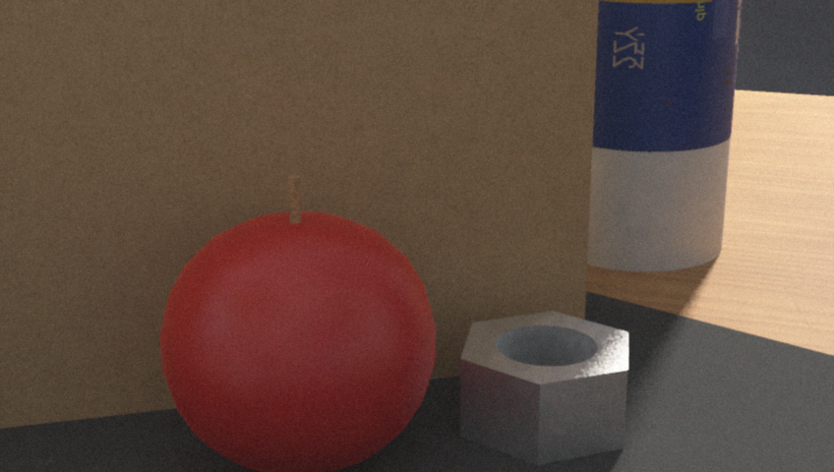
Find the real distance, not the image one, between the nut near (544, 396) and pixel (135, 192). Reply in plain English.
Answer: I'd say 10.6 centimeters.
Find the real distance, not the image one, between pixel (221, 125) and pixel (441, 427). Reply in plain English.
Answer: I'd say 8.9 centimeters.
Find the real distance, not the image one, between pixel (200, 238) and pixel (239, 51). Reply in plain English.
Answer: I'd say 4.6 centimeters.
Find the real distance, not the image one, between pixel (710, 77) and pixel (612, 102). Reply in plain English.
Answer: I'd say 3.2 centimeters.
